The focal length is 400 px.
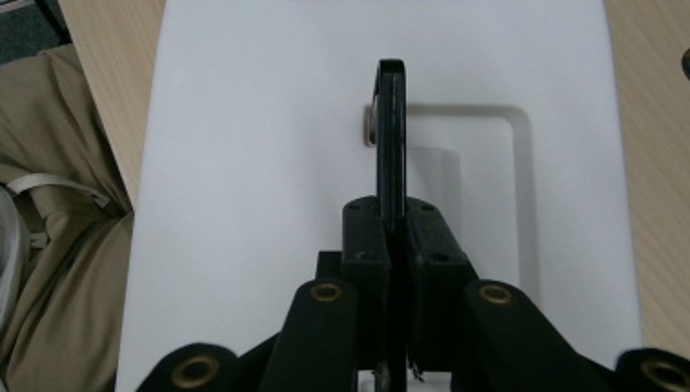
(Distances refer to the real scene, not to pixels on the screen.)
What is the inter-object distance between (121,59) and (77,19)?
6.1 cm

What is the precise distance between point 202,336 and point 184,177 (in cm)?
7.3

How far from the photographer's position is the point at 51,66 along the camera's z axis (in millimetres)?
426

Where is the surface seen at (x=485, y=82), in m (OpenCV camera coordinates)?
(0.069, -0.055, 0.194)

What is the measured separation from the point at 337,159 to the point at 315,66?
0.05 m

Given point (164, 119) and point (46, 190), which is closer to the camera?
point (164, 119)

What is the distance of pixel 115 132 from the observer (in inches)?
13.12

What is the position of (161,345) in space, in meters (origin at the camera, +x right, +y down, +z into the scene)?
(-0.082, 0.067, 0.176)

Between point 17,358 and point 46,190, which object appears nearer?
point 17,358

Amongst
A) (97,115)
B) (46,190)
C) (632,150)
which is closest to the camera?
(632,150)

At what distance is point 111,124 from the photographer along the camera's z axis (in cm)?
33.5

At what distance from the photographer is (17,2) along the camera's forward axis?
1.09 metres

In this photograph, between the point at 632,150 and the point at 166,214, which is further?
the point at 632,150

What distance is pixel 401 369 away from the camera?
3.33 inches

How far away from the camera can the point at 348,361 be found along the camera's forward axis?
0.06 meters

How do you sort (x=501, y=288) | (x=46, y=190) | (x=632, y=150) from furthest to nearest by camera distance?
(x=46, y=190), (x=632, y=150), (x=501, y=288)

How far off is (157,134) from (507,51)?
17.6 cm

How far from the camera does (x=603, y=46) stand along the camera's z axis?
195mm

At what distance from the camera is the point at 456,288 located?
75mm

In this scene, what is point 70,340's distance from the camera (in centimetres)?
36.1

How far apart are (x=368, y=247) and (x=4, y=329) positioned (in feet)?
1.41

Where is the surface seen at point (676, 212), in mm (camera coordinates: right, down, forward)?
(280, 14, 330)

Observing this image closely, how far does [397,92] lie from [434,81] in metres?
0.10
